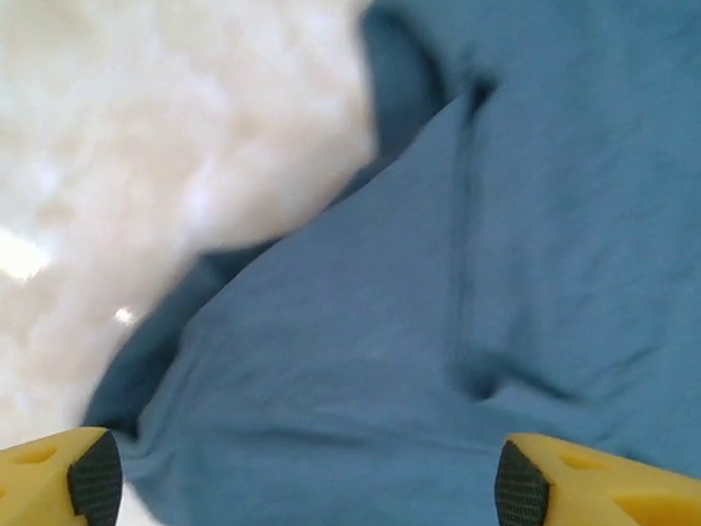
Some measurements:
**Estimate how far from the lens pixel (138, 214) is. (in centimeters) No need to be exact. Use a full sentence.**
Measured from the camera, pixel (138, 214) is 20 cm away.

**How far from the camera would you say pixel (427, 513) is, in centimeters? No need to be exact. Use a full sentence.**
Pixel (427, 513) is at a depth of 25 cm.

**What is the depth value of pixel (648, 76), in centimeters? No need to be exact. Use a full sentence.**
From where the picture was taken, pixel (648, 76) is about 32 cm away.

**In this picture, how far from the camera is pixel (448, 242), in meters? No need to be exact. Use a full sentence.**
The depth of pixel (448, 242) is 0.26 m.

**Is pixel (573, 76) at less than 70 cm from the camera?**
yes

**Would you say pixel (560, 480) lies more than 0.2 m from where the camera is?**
no

